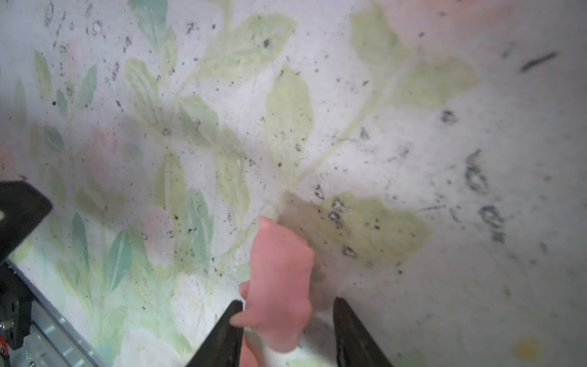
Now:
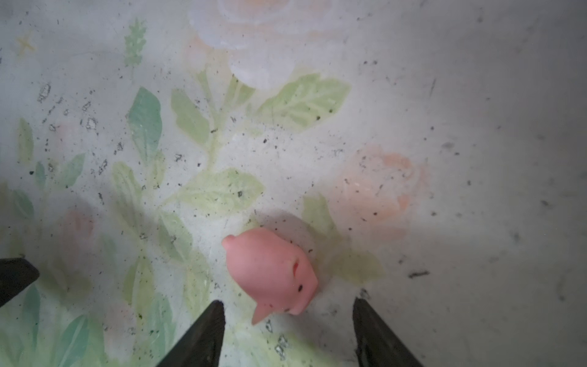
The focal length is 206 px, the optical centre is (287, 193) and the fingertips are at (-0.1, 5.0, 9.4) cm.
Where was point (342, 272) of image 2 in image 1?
[413, 97]
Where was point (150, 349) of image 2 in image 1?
[191, 248]
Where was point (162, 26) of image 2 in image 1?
out of view
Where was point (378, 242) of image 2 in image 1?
[467, 39]
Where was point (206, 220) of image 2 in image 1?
[231, 90]
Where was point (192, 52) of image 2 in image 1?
out of view
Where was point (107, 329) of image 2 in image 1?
[147, 238]
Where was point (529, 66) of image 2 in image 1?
out of view
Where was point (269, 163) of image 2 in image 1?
out of view
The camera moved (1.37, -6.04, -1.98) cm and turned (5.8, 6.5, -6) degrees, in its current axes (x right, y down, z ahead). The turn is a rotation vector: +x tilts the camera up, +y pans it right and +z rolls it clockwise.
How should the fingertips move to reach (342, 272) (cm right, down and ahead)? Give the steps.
In image 1: (413, 97)
Lens distortion: small
Without the rotation = (413, 97) rotated by (-5.8, -6.5, 6) degrees = (386, 137)
Shift in y = 137 - 272 = -135 px
Pixels from centre = 137 - 193 = -56 px
Depth = (focal length · move down - pixels from centre · move ahead) / shift = (206 · (-6.04) - (-56) · (-1.98)) / (-135) = (-1244.24 - 110.88) / (-135) = -1355.12 / (-135) = 10.0 cm
Right of the camera ≈ 2.6 cm
Down from the camera ≈ 3.6 cm
Offset = (right, down, depth) - fingertips = (2.6, 3.6, 10.0) - (-0.1, 5.0, 9.4) = (2.7, -1.4, 0.6) cm
Between the fingers? maybe
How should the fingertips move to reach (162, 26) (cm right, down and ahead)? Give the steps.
In image 1: out of view, so can't triangulate
Estimated depth ≈ 15.1 cm
Right of the camera ≈ -9.2 cm
Down from the camera ≈ -11.5 cm
Offset = (right, down, depth) - fingertips = (-9.2, -11.5, 15.1) - (-0.1, 5.0, 9.4) = (-9.1, -16.5, 5.7) cm
Between the fingers? no
